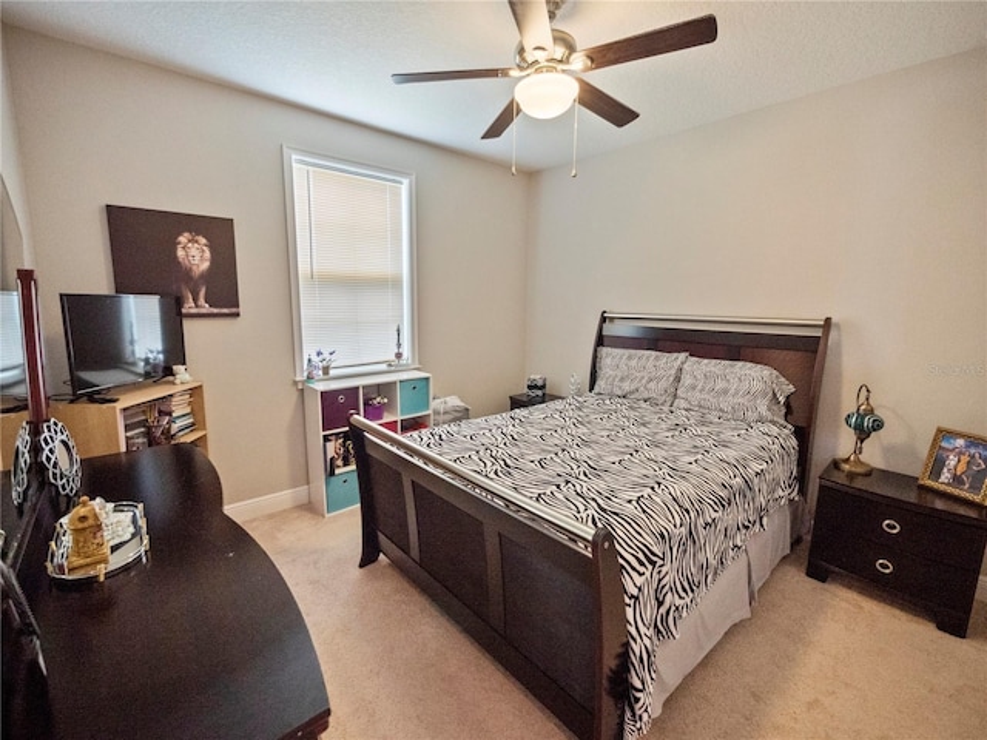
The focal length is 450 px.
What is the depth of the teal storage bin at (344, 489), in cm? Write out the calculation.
Opposite edges: (342, 472), (342, 511)
Physical span ≈ 26.7 cm
Apparent span = 511 - 472 = 39 px
Depth = focal length * physical span / apparent span = 450 * 26.7 / 39 = 308.1 cm
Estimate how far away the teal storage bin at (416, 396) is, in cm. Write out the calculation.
Opposite edges: (414, 378), (414, 414)
Physical span ≈ 27.4 cm
Apparent span = 414 - 378 = 36 px
Depth = focal length * physical span / apparent span = 450 * 27.4 / 36 = 342.5 cm
